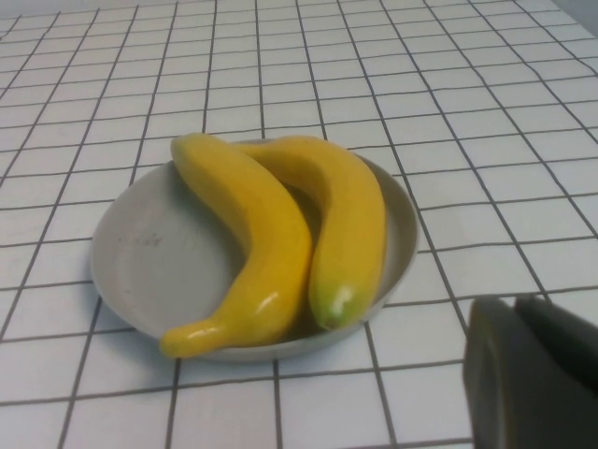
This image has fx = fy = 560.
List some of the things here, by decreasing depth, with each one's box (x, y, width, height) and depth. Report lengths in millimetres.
gray plate: [91, 160, 328, 202], 330 mm
yellow banana: [160, 134, 152, 223], 257 mm
yellow banana: [235, 137, 151, 192], 256 mm

